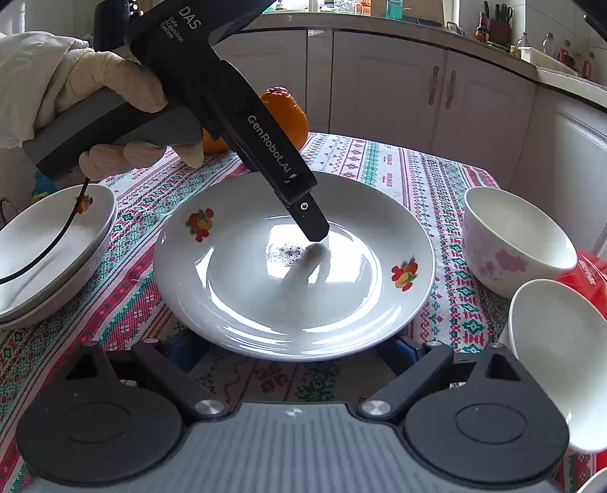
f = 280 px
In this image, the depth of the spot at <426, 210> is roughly eleven inches.
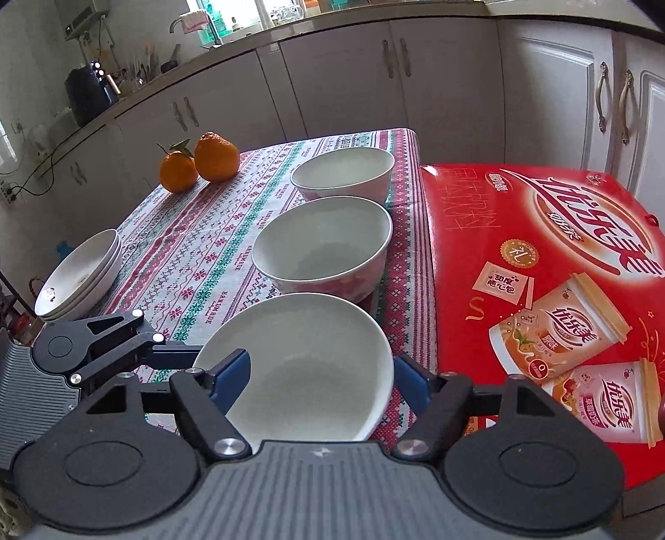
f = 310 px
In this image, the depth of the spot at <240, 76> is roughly thirty-seven inches.
